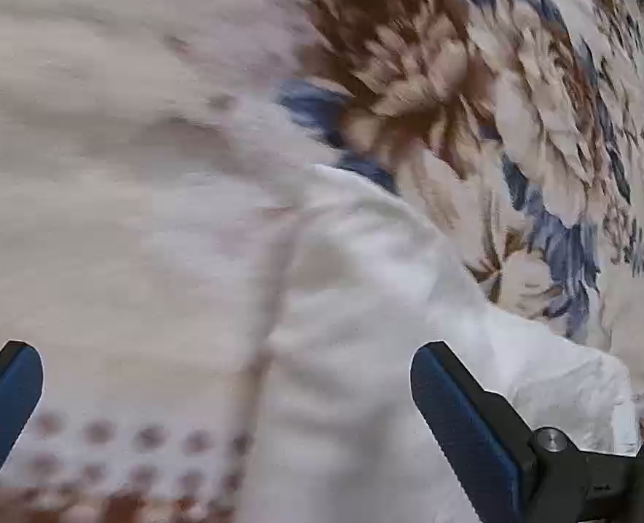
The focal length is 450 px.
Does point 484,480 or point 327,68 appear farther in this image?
point 327,68

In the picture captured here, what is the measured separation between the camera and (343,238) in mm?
182

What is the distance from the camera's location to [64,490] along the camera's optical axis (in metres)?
0.14

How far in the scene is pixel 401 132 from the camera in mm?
222

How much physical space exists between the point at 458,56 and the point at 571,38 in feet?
0.64

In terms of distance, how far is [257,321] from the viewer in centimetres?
18.4

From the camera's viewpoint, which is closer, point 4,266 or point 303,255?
point 4,266

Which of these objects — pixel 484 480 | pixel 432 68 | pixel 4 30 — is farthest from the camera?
pixel 432 68

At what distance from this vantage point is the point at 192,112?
0.556 feet

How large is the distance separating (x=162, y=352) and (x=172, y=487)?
0.06 metres

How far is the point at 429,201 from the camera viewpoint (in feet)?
0.75

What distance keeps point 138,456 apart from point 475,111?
0.26 meters

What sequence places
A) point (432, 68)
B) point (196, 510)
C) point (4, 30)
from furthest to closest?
1. point (432, 68)
2. point (196, 510)
3. point (4, 30)

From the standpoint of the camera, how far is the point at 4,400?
0.254ft

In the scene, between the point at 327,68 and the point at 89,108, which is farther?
the point at 327,68

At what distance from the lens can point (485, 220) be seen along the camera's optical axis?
25.0 cm

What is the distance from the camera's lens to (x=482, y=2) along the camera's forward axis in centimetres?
27.2

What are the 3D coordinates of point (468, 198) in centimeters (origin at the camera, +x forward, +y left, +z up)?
(24.4, -8.5, 3.3)

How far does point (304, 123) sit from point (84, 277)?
116 mm

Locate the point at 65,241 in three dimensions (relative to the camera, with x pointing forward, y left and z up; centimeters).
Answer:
(14.8, 9.6, 0.6)

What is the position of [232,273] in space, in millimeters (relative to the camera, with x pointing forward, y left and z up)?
(180, 37, -5)

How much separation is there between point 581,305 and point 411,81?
0.716ft

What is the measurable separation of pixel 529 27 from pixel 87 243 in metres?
0.35
